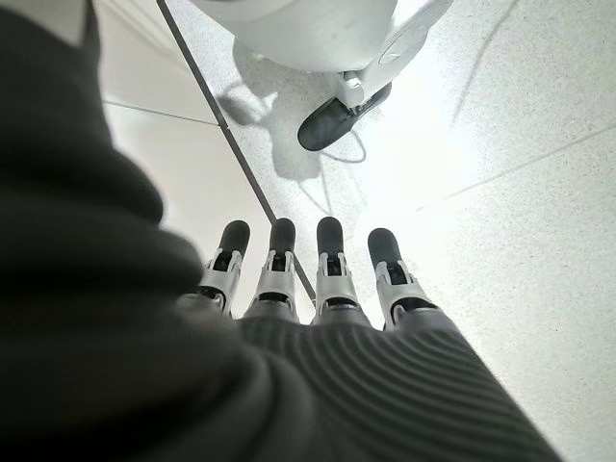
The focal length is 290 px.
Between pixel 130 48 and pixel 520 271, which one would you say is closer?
pixel 130 48

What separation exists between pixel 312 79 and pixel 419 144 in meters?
0.219

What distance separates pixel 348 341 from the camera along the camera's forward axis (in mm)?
66

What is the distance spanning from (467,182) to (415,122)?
0.137 meters

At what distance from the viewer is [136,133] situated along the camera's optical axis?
286 millimetres

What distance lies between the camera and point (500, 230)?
19.70 inches

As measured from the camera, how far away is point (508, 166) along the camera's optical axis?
1.561 feet

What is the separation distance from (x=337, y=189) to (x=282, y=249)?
437 millimetres

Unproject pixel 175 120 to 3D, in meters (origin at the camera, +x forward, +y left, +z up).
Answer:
(0.366, 0.136, 0.143)

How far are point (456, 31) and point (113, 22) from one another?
0.487 metres

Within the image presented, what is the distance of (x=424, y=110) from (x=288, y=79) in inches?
9.52

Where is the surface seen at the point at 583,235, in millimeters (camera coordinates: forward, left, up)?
(468, -497, -3)

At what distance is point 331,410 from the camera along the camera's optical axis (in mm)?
52

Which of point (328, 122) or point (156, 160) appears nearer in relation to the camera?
point (156, 160)

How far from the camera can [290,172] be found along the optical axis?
554 millimetres

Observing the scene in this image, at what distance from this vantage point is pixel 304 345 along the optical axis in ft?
0.213

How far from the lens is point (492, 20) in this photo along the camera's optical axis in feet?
1.421

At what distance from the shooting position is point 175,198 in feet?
0.987

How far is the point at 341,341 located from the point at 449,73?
55.1 centimetres

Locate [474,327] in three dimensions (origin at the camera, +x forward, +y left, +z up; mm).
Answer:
(543, -362, -178)

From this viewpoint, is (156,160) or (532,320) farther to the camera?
(532,320)
